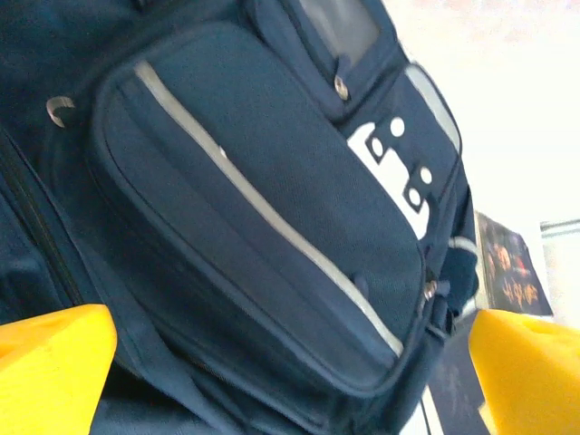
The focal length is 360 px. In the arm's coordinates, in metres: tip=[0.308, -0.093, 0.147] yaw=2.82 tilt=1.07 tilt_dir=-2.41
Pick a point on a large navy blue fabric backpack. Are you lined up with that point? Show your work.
Large navy blue fabric backpack: pixel (246, 162)
Spot straight below the gripper: (160, 330)
Offset right in the image ≈ 0.036 m
Offset up in the image ≈ 0.094 m
Image right, in the arm's axes = (cos(yaw), sin(yaw)) = (cos(2.82), sin(2.82)) = (-0.949, 0.316)
Image up, in the arm's axes = (-sin(yaw), cos(yaw)) = (-0.316, -0.949)
Move = offset right * image right + offset up * image up = 0.036 * (-0.949, 0.316) + 0.094 * (-0.316, -0.949) = (-0.064, -0.078) m
Goal = tip + move = (0.308, -0.093) + (-0.064, -0.078) = (0.244, -0.171) m
Length of the move = sqrt((-0.064)^2 + (-0.078)^2) = 0.101 m
Lined up (within 0.02 m)? 0.101 >= 0.02, so no
